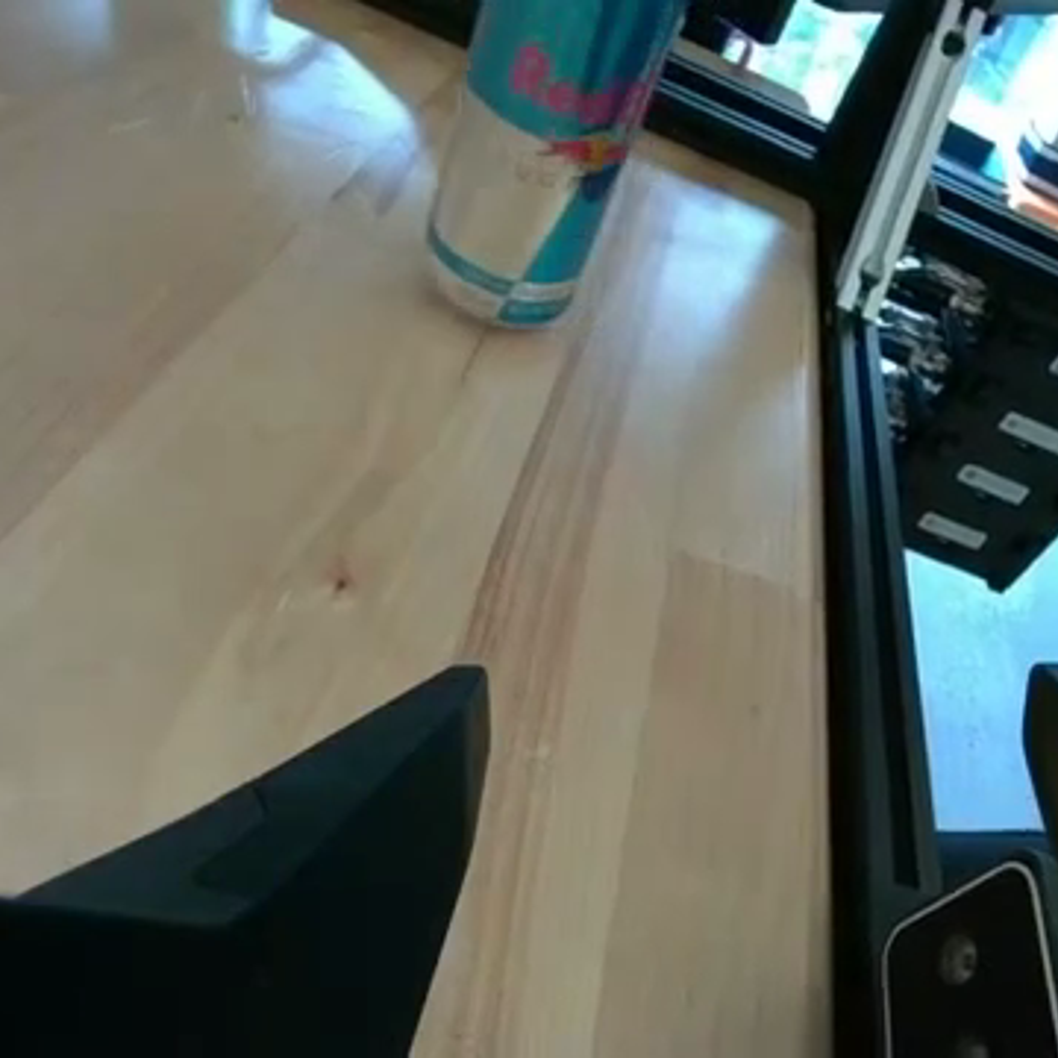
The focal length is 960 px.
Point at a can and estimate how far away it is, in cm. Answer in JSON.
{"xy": [568, 57], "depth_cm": 24.7}
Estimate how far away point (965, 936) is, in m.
0.171
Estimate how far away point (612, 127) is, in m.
0.266
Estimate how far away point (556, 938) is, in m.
0.180
